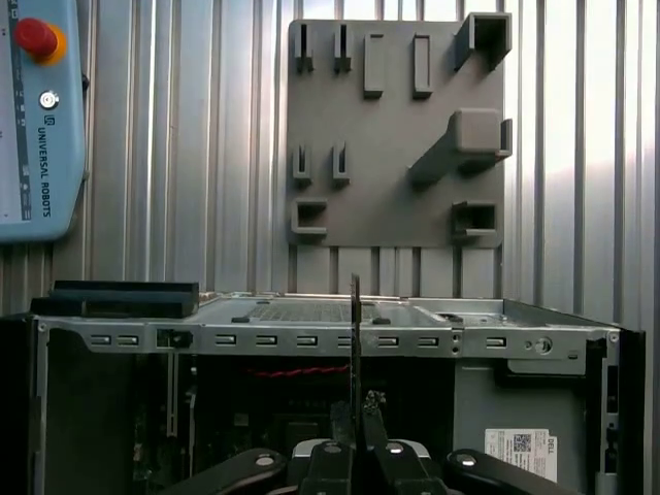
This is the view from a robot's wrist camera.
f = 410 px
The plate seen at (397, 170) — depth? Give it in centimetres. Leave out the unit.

38.7

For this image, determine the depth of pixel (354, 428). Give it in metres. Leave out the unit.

0.135

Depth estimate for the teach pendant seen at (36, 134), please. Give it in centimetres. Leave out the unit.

35.9

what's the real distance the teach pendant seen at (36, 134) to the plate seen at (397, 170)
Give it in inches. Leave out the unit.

12.9

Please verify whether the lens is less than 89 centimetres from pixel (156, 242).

yes

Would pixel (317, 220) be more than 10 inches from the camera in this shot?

yes

